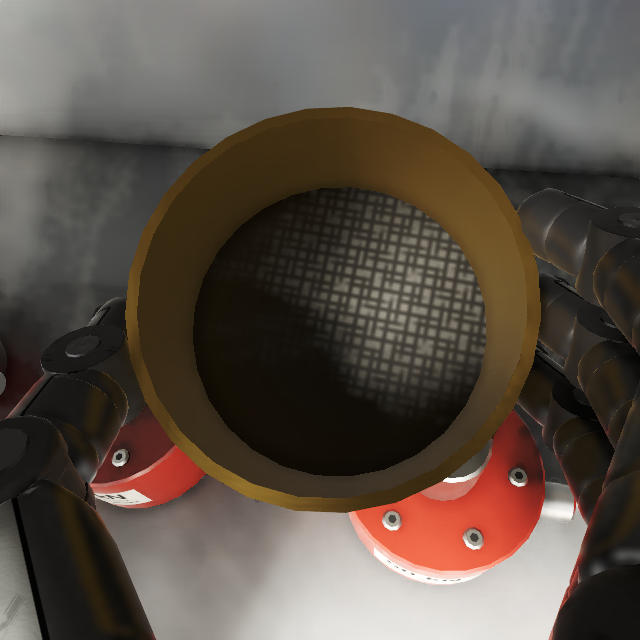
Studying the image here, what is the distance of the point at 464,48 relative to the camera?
0.292m

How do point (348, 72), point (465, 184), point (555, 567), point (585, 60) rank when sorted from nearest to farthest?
point (465, 184), point (555, 567), point (585, 60), point (348, 72)

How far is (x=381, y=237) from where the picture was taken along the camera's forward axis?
0.518ft

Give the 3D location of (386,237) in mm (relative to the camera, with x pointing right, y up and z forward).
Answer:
(22, 27, 158)

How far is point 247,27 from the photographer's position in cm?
31.1

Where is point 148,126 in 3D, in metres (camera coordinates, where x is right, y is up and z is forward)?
(-0.142, 0.160, 0.399)

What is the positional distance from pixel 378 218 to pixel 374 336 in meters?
0.040

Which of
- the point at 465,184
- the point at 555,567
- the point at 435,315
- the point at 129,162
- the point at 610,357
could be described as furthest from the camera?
the point at 129,162

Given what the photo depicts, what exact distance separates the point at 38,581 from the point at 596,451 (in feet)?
0.352

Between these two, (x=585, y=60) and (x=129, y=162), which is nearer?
(x=585, y=60)

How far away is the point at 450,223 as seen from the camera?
0.149 m

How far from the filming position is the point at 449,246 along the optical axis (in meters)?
0.155

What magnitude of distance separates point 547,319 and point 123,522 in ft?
0.740

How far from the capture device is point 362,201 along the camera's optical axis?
6.34 inches

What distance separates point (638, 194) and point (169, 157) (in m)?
0.354

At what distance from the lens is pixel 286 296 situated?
15.7 cm

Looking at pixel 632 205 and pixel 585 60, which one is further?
pixel 632 205

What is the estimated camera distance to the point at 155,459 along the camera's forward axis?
0.214m

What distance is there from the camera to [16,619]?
61mm

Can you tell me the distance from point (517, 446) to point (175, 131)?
0.350m

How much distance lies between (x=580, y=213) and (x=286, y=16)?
269 millimetres

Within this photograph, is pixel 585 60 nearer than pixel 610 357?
No

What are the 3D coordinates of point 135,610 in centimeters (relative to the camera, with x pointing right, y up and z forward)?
(-2.6, -4.1, 6.8)
